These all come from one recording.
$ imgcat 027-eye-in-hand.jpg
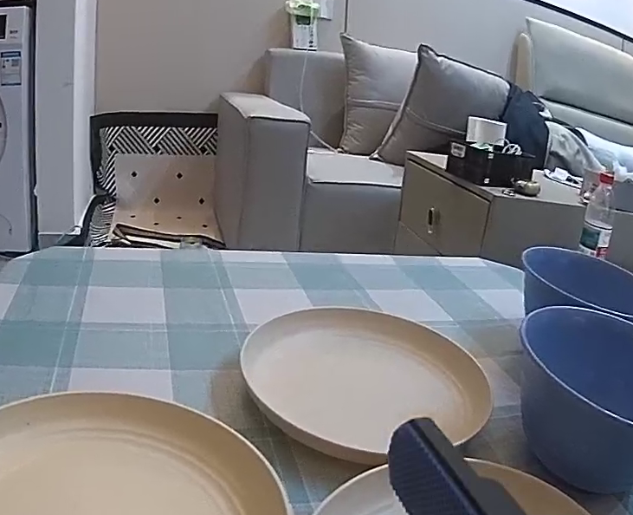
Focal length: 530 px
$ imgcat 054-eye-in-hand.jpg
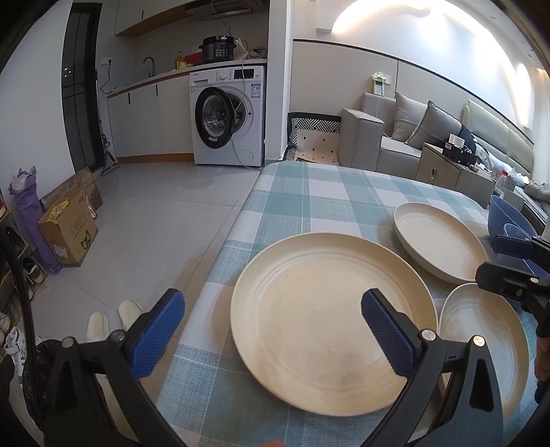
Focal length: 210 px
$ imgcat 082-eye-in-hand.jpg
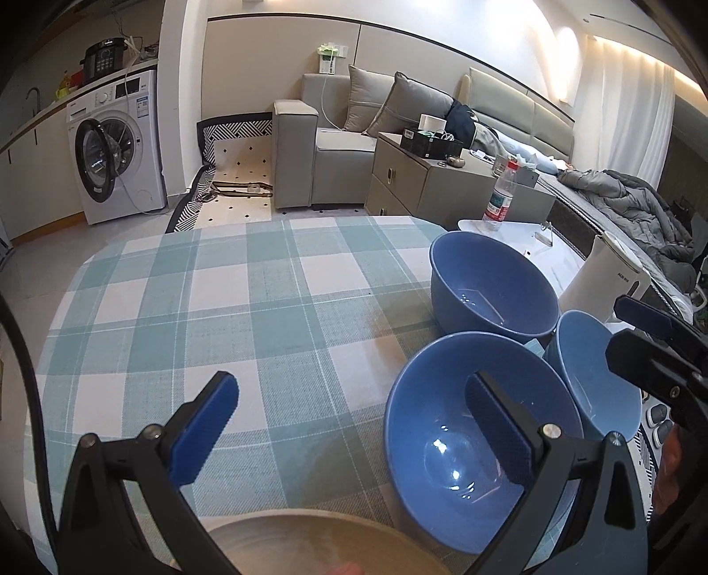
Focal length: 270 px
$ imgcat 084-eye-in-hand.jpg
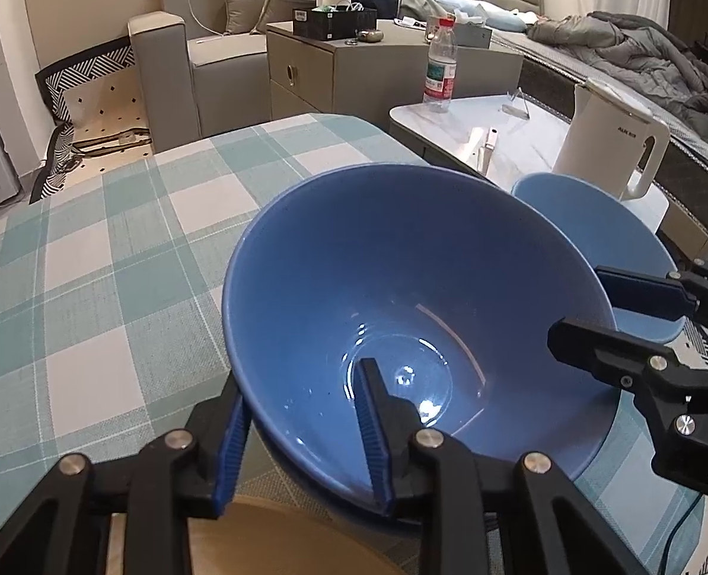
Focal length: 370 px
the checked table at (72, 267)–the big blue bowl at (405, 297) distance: 30 cm
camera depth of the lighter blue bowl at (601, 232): 27 cm
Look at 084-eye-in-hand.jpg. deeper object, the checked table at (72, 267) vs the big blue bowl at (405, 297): the checked table
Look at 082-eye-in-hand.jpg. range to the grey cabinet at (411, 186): 81 cm
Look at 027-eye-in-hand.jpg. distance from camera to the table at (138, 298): 50 cm
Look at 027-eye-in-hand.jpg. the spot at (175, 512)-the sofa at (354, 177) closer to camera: the spot at (175, 512)
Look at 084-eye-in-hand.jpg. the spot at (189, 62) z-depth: 98 cm
